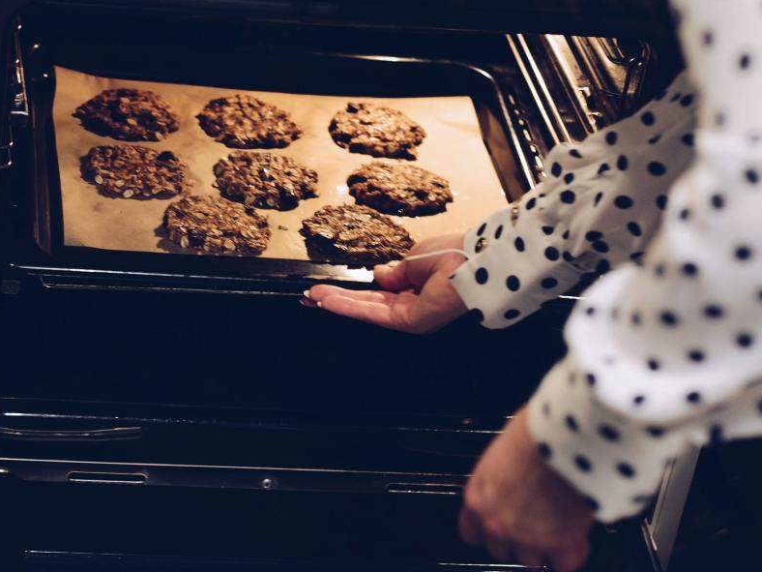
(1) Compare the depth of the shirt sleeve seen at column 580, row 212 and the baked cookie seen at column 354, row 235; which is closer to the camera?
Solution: shirt sleeve
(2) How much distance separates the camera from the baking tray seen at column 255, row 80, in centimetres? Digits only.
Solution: 153.6
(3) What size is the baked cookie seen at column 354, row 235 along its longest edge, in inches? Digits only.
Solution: 3.8
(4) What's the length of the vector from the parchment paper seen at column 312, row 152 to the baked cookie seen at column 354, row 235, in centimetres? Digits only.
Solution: 15.1
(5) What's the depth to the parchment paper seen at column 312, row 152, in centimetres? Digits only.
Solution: 150.0
